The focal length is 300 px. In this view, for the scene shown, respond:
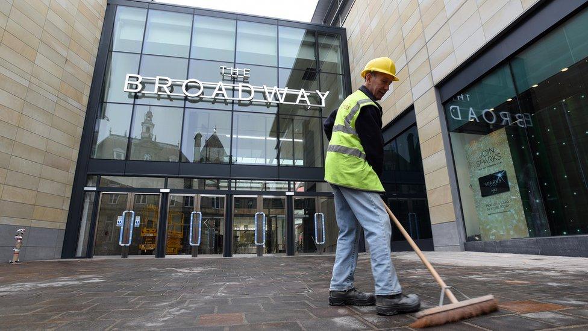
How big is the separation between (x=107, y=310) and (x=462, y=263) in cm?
488

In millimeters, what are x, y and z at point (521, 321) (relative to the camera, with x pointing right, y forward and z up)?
(1221, 1584, -838)

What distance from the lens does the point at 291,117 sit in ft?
44.1

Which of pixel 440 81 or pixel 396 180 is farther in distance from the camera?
pixel 396 180

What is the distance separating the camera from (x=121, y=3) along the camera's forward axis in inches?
522

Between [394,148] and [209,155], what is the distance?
7.36 meters

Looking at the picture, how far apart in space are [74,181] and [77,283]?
8.82m

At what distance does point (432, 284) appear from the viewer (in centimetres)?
295

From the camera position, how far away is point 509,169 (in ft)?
21.5

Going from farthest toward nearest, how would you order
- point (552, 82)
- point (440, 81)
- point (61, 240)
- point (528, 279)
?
1. point (61, 240)
2. point (440, 81)
3. point (552, 82)
4. point (528, 279)

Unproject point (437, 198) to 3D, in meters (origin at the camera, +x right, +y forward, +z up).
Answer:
(4.10, 8.46, -0.93)

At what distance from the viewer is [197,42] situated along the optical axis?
44.7 feet

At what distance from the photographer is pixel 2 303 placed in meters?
2.56

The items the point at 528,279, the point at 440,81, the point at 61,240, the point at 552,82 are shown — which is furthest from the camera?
the point at 61,240

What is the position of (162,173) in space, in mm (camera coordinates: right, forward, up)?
(-5106, 11445, -304)

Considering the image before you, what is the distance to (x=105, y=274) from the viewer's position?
4941 mm

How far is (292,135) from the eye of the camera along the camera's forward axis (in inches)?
518

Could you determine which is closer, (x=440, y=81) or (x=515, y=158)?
(x=515, y=158)

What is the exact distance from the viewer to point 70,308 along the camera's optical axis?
2.29 meters

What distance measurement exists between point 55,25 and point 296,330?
13.6 metres

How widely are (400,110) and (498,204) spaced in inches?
185

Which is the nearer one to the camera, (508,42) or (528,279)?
(528,279)

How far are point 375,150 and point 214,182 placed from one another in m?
10.4
